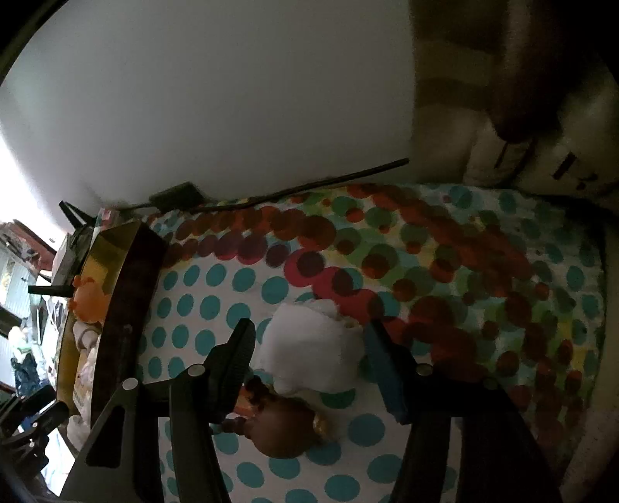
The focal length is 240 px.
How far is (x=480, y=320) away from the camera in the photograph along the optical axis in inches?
5.31

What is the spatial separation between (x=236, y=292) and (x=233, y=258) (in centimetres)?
3.7

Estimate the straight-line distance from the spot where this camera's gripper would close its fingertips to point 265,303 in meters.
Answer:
0.073

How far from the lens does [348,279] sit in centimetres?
18.2

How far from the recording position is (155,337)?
0.210 m

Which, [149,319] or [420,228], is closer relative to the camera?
[420,228]

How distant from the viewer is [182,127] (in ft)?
0.640

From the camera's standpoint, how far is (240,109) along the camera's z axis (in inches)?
6.96

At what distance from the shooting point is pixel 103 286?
10.88 inches

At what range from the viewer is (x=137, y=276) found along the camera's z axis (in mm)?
216

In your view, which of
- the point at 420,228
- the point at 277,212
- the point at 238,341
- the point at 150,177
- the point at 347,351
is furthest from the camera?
the point at 150,177

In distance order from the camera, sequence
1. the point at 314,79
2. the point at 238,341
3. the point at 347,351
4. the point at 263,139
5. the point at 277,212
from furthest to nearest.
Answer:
the point at 277,212 > the point at 263,139 > the point at 314,79 > the point at 347,351 > the point at 238,341

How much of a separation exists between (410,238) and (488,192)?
0.321 feet

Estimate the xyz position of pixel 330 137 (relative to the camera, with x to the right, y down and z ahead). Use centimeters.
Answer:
(1.9, -11.2, 19.3)

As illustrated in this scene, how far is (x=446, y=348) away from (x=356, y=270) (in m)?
0.091

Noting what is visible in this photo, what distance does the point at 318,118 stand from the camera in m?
0.177

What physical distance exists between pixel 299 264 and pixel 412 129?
14.6 cm

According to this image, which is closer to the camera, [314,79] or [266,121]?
[314,79]

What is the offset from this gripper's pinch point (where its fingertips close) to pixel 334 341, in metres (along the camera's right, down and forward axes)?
(0.012, 0.005, -0.009)

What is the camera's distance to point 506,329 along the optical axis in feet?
0.406

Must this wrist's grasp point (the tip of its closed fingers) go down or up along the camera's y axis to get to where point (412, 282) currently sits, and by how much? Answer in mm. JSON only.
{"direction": "up", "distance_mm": 22}

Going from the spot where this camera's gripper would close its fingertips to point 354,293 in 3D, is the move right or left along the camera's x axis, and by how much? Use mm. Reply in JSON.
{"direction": "right", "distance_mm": 33}

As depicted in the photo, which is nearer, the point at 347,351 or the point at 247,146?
the point at 347,351

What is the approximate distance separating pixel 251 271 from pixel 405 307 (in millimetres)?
134

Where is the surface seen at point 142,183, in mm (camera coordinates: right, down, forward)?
(-245, -118, 277)

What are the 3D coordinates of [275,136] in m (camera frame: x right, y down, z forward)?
(-0.031, -0.118, 0.201)

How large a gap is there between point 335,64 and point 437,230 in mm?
156
